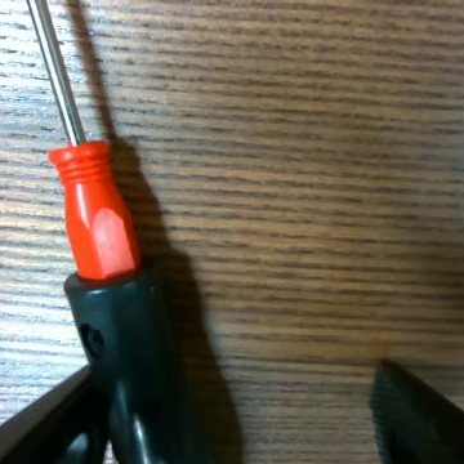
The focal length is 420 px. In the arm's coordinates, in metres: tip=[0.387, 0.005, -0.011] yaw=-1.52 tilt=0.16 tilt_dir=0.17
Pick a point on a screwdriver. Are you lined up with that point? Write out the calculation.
Screwdriver: pixel (98, 232)
Spot straight below the gripper: (244, 374)
Offset right in the image ≈ -0.026 m
Offset up in the image ≈ 0.038 m
Image right, in the arm's axes = (cos(yaw), sin(yaw)) = (cos(-1.52), sin(-1.52)) = (0.051, -0.999)
Image up, in the arm's axes = (-sin(yaw), cos(yaw)) = (0.999, 0.051)
Move = offset right · image right + offset up · image up = -0.026 · (0.051, -0.999) + 0.038 · (0.999, 0.051) = (0.037, 0.028) m
New position = tip + move = (0.387, 0.005) + (0.037, 0.028) = (0.424, 0.033) m
Length of the move = √(0.037² + 0.028²) = 0.046 m
Lined up (within 0.02 m)? 0.046 ≥ 0.02, so no
